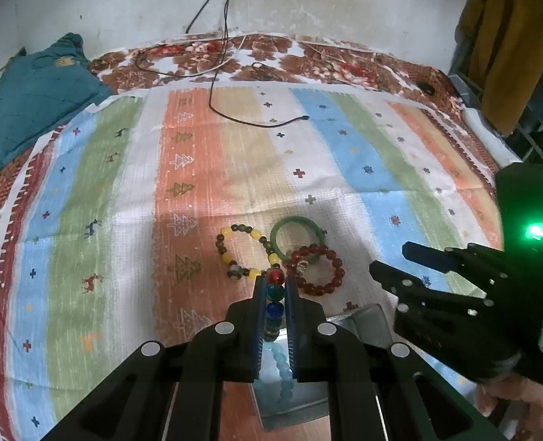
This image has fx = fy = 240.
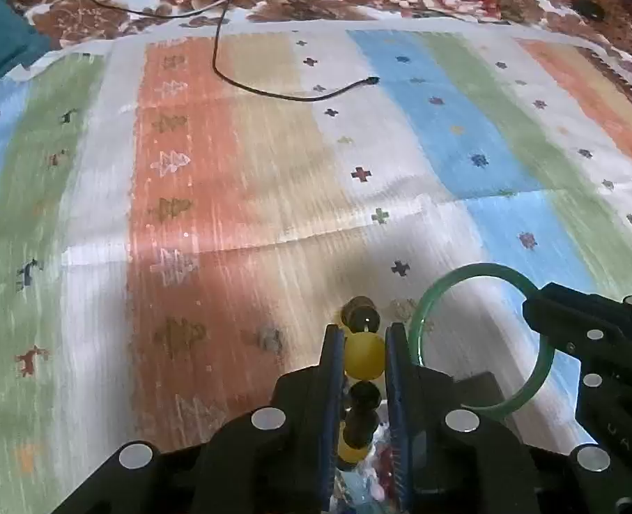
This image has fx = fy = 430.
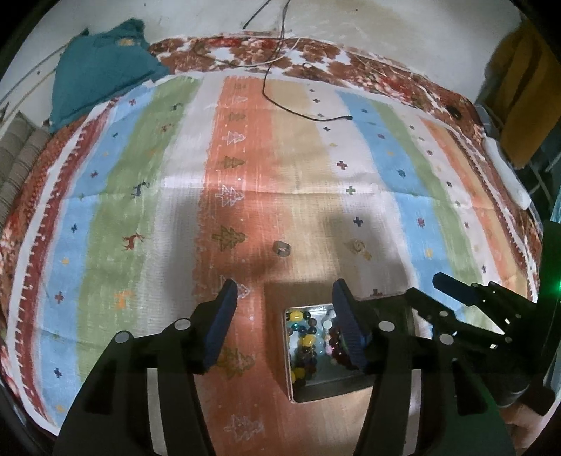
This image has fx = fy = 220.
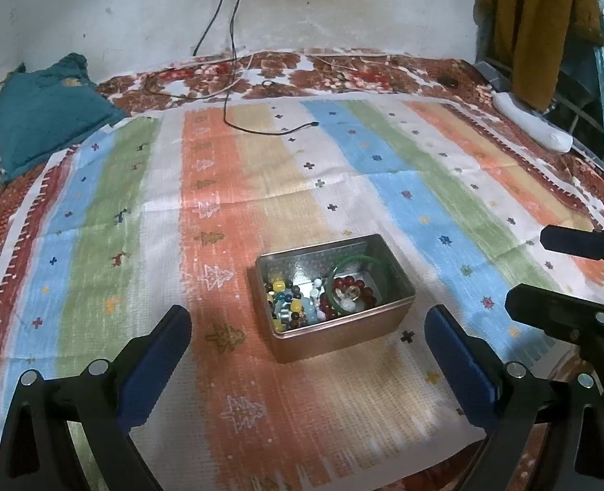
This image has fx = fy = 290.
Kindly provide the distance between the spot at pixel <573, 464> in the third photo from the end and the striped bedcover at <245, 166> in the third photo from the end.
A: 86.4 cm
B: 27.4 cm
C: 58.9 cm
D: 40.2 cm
D
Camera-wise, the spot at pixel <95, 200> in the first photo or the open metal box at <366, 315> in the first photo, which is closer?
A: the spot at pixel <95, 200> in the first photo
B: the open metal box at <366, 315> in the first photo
B
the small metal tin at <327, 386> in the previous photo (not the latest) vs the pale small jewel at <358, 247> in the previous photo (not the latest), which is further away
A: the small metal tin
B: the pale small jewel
B
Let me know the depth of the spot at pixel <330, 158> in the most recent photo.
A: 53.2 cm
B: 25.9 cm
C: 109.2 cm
A
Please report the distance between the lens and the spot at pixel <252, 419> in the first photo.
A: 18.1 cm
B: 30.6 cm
A
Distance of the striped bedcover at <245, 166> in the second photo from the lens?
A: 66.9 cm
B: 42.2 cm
B
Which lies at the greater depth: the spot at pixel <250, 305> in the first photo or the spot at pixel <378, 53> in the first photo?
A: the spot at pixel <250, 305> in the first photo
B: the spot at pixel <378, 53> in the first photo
B
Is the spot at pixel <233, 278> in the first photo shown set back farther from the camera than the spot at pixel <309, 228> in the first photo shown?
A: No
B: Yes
A
